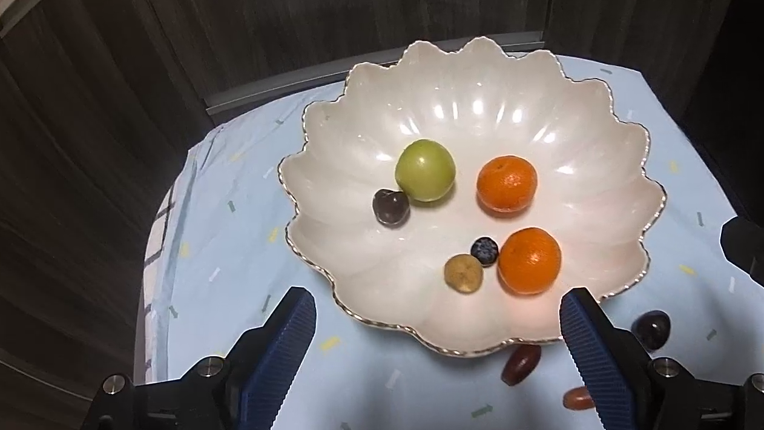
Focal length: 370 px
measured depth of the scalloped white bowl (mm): 353
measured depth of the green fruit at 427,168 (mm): 282
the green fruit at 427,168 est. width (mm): 47
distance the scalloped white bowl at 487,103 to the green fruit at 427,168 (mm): 115
